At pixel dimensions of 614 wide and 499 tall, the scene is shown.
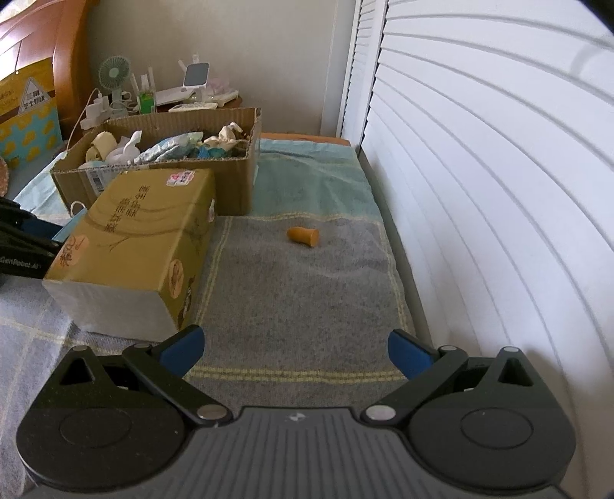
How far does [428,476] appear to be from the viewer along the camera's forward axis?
1.41 inches

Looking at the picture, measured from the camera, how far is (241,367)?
167 mm

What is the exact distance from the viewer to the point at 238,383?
6.26 inches

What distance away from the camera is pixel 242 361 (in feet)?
0.56

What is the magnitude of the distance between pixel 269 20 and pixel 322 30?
0.17 metres

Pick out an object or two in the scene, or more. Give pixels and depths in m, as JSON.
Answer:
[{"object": "grey towel", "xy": [299, 292], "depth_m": 0.205}]

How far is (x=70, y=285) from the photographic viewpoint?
0.431 feet

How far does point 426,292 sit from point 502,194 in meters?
0.11

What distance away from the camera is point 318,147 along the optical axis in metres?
0.39

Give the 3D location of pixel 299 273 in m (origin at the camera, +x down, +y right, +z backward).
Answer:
(0.008, 0.001, -0.216)

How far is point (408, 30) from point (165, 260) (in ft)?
1.11

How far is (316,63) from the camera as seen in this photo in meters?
0.75

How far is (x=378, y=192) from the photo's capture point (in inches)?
13.80

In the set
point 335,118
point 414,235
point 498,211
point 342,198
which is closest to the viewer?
point 498,211

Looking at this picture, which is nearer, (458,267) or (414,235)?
(458,267)

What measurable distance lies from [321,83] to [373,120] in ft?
1.86

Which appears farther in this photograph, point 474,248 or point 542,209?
point 474,248

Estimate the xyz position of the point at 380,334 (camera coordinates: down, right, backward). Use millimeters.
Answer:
(49, 58, -190)
